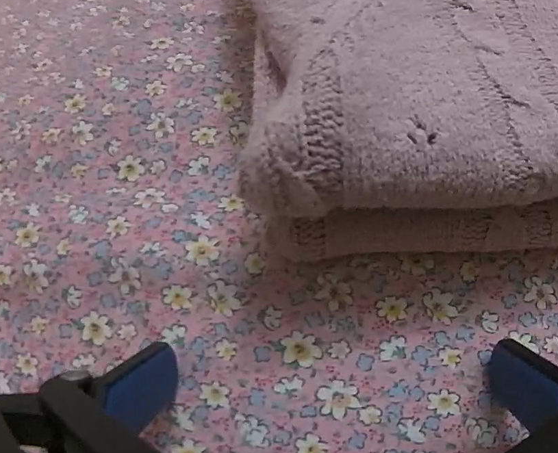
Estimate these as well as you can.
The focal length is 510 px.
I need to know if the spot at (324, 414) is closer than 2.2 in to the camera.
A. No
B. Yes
A. No

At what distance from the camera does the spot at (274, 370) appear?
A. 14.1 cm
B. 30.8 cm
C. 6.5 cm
A. 14.1 cm

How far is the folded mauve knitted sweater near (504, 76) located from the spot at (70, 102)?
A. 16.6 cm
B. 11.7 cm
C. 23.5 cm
A. 16.6 cm

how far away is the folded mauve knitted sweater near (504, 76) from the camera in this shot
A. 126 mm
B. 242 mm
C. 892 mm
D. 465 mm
A. 126 mm

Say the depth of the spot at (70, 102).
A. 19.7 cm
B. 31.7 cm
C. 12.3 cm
A. 19.7 cm

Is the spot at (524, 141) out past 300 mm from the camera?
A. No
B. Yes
A. No

